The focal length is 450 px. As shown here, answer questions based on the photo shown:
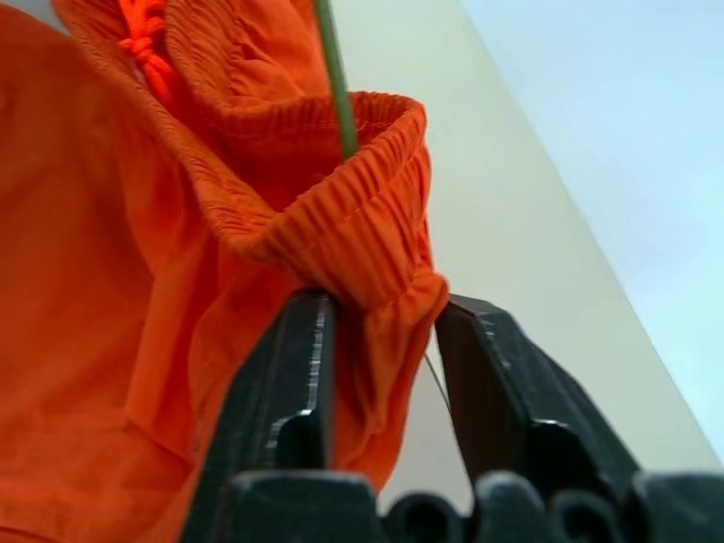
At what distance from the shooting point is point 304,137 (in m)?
0.110

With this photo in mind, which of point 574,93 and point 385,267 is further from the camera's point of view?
point 574,93

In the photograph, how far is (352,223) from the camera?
78mm

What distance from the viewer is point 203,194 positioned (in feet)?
0.315

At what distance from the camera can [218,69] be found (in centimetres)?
13.9

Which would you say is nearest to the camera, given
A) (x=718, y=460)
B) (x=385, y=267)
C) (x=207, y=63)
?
(x=385, y=267)

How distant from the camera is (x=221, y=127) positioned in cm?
12.0

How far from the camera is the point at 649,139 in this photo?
49.9cm

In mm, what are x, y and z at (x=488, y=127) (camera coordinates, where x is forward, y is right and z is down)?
(476, 143, -152)

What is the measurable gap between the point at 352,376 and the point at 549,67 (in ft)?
1.879

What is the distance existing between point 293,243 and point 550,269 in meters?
0.424

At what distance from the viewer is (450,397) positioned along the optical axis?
0.085 metres

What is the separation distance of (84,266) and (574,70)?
0.555 metres

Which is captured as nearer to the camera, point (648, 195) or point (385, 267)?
point (385, 267)

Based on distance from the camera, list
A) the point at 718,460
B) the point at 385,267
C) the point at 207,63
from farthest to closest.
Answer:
the point at 718,460 → the point at 207,63 → the point at 385,267

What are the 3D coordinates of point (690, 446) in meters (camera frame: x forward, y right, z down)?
(0.473, 0.360, 0.190)

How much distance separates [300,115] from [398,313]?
0.055m

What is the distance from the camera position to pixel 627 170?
51.2 centimetres

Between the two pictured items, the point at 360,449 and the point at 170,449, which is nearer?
the point at 360,449

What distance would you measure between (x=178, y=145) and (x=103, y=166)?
0.461ft

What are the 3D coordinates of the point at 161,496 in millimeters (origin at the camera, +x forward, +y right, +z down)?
(169, -74, 87)

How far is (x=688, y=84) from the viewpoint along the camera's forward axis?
1.563 ft

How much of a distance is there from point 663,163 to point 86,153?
55.5cm
